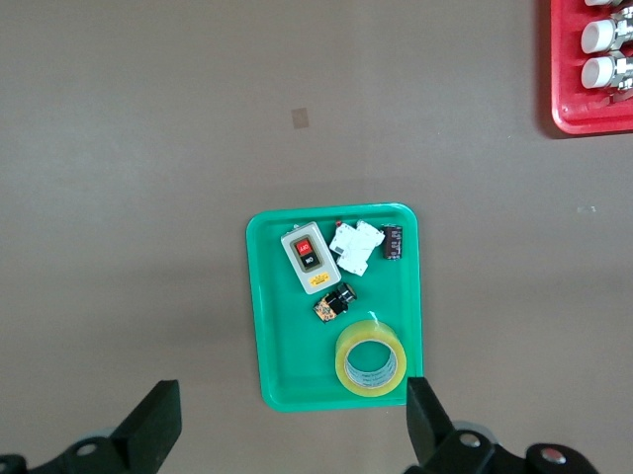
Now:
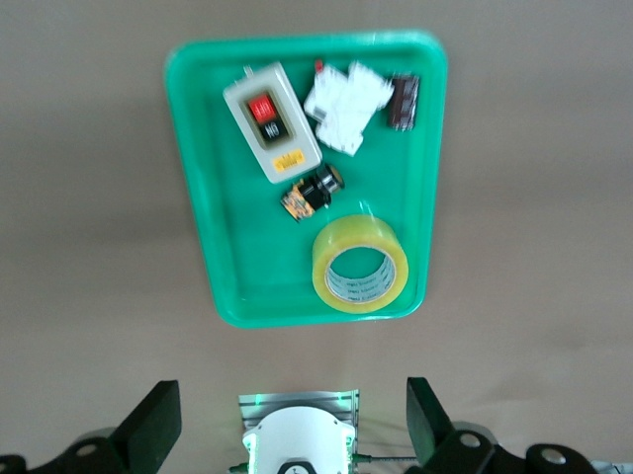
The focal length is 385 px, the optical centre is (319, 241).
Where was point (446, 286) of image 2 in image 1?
[441, 380]
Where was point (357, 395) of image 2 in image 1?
out of view
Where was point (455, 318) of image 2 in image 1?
[453, 410]
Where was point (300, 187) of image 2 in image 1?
[326, 298]
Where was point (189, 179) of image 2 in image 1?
[253, 292]
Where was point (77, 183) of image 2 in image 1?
[178, 296]
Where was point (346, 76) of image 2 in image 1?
[355, 228]
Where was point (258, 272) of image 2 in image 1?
[295, 365]
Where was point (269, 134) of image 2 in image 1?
[307, 262]
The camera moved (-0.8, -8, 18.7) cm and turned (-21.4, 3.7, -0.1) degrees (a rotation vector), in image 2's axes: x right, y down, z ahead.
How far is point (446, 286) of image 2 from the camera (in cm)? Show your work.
Match in image 1: (441, 380)
Lens distortion: small
Without the rotation = (441, 380) rotated by (21.4, -3.7, 0.1) degrees = (408, 230)
Disparity in y = 230 - 286 = -56 px
Pixels from centre = 230 - 241 = -11 px
Depth = (focal length · move down - pixels from centre · move ahead) / disparity = (385 · (-8) - (-11) · 18.7) / (-56) = (-3080 - (-205.7)) / (-56) = -2874.3 / (-56) = 51.3 cm
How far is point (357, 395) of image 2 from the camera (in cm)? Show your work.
Match in image 1: out of view, so can't triangulate
Estimated depth ≈ 61.3 cm
